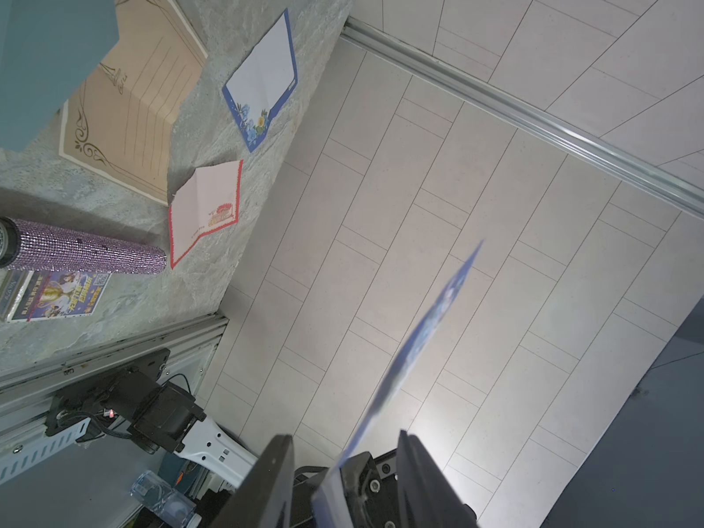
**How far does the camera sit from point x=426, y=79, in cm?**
The camera is 66.8 cm from point x=426, y=79.

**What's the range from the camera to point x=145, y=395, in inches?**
Around 17.5 in.

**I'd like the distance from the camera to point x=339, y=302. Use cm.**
Point x=339, y=302 sits about 72.8 cm away.

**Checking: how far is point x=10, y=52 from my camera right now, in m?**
It's about 0.215 m away.

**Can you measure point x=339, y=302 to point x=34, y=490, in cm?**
58.0 cm

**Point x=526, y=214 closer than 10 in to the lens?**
no

